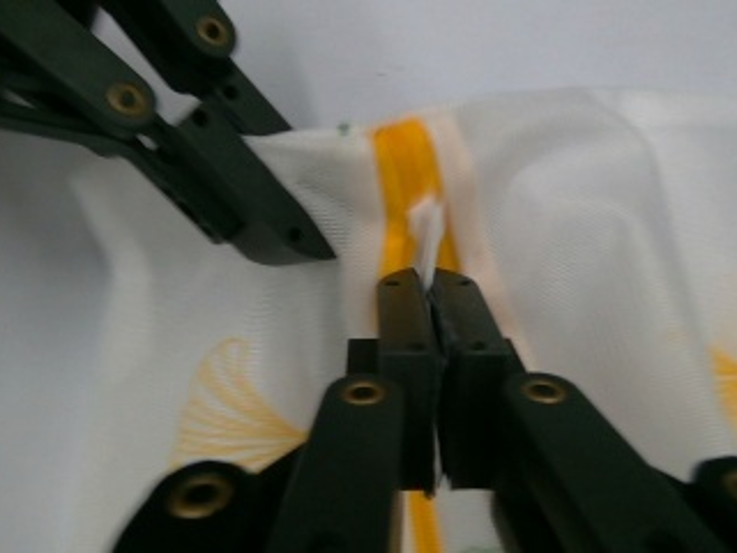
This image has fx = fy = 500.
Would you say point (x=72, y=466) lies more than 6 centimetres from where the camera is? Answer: yep
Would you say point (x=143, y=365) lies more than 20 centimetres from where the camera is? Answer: nope
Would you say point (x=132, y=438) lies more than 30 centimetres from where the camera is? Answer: nope
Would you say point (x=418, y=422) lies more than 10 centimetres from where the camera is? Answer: nope
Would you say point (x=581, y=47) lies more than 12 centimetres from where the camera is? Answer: yep
